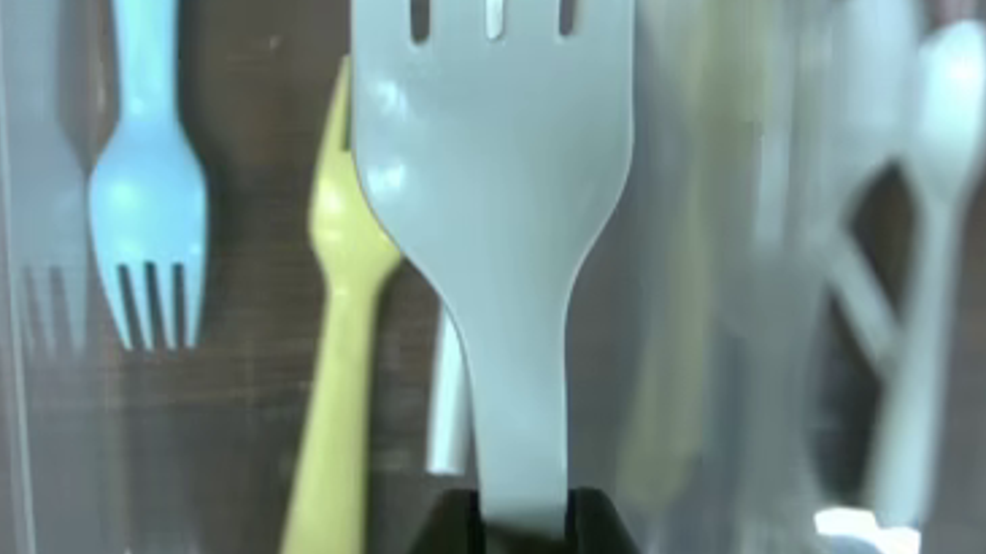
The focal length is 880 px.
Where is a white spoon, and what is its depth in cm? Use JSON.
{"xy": [946, 149], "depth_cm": 26.7}
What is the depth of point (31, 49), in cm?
20.5
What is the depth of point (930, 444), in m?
0.284
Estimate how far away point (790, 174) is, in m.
0.262
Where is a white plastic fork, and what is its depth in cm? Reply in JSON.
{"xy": [441, 187], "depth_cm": 8.5}
